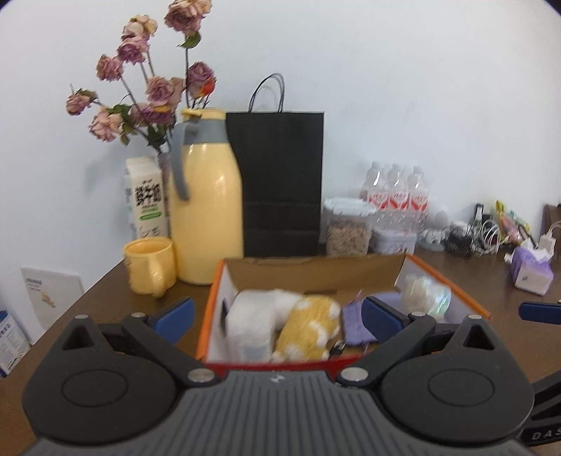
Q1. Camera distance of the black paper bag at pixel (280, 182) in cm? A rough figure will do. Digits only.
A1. 56

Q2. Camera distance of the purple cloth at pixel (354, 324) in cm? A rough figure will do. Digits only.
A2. 33

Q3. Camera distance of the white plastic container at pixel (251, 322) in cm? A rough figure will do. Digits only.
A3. 24

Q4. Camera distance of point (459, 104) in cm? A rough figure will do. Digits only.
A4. 59

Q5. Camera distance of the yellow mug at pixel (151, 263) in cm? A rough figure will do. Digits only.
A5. 38

